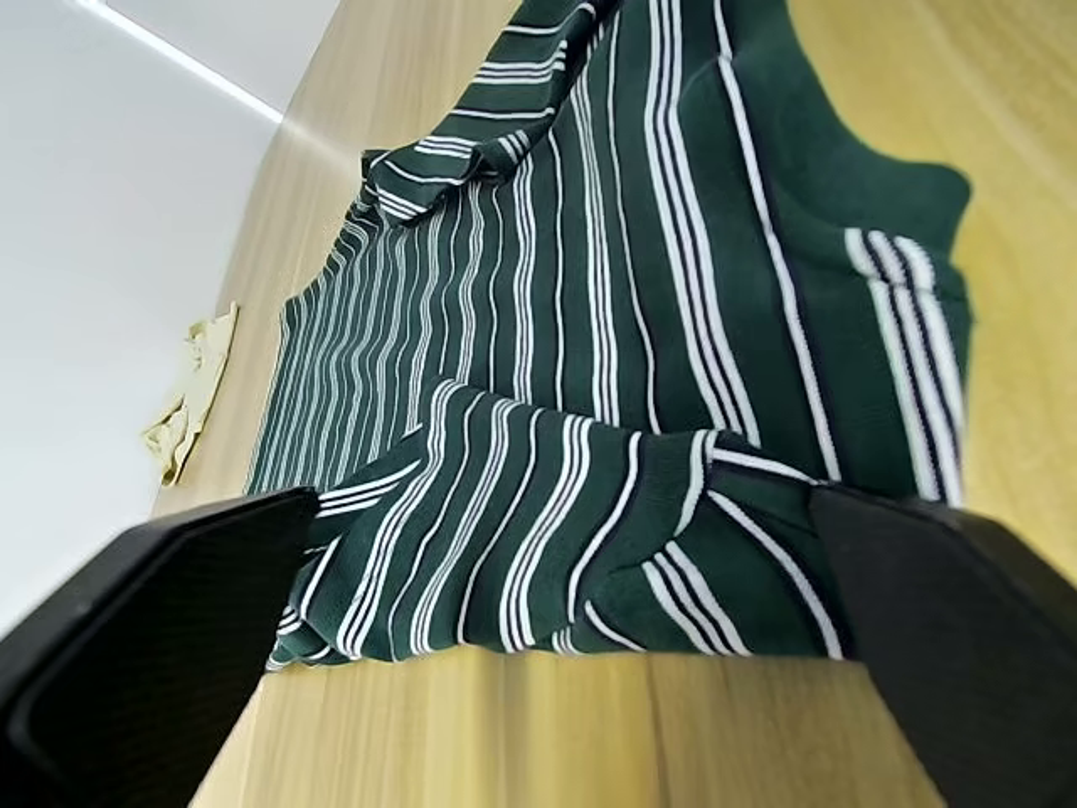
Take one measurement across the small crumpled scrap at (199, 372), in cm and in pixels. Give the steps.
Actual size ≈ 21.0 cm
Edge pixels: (158, 465), (225, 314)
Apparent size = √((225 - 158)² + (465 - 314)²) = 165 px
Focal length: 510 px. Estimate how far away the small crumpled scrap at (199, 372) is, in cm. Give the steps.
Depth = focal length × actual size / apparent size = 510 × 21.0 / 165 = 64.9 cm
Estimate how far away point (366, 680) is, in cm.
21.4
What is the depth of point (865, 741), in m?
0.095
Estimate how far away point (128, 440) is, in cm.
66.5
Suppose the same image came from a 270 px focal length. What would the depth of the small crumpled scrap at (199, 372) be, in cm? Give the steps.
Depth = focal length × actual size / apparent size = 270 × 21.0 / 165 = 34.4 cm
